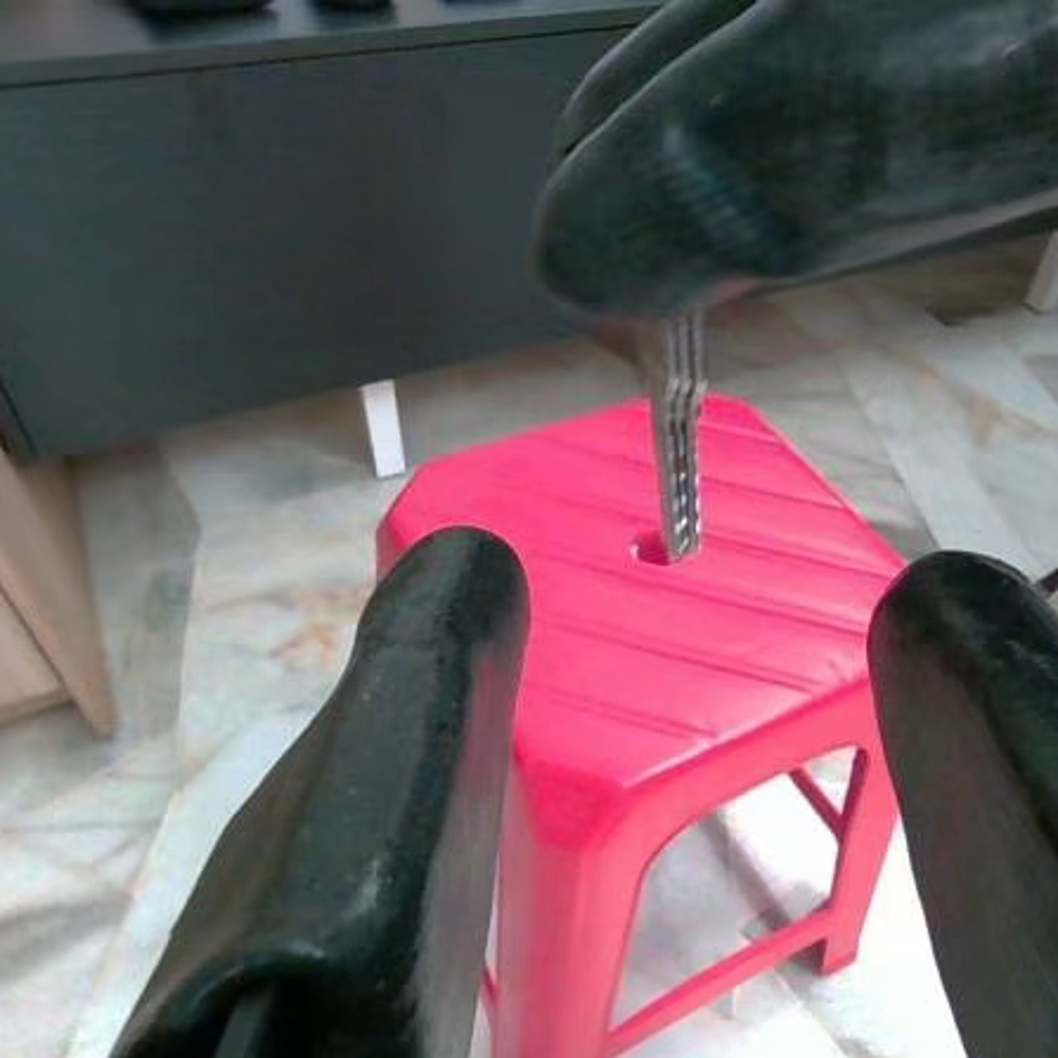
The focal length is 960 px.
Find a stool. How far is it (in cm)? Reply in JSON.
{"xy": [694, 680], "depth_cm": 51.5}
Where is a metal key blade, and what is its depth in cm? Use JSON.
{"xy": [682, 484], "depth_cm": 13.7}
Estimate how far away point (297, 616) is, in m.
1.08
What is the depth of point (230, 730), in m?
0.98
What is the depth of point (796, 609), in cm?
55.5
